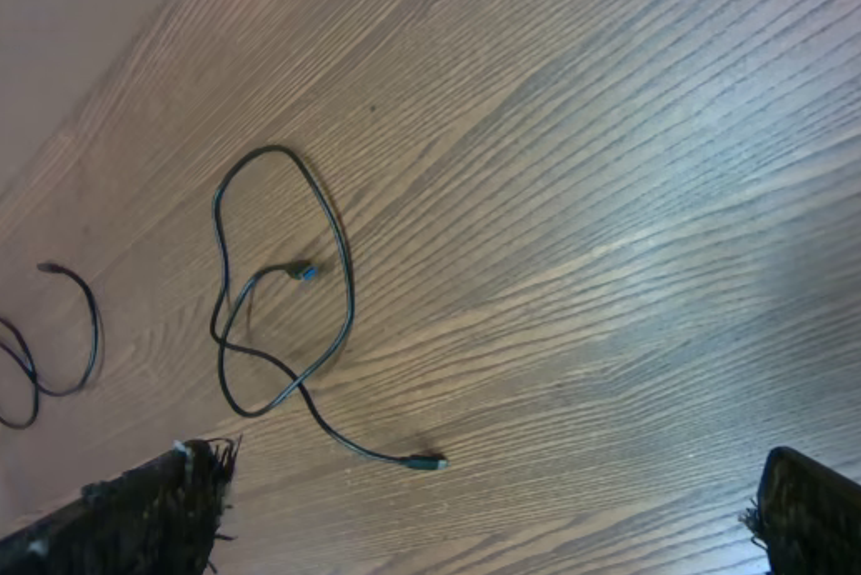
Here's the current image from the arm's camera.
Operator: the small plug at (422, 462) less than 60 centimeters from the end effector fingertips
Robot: Yes.
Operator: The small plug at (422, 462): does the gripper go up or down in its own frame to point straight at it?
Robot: Down.
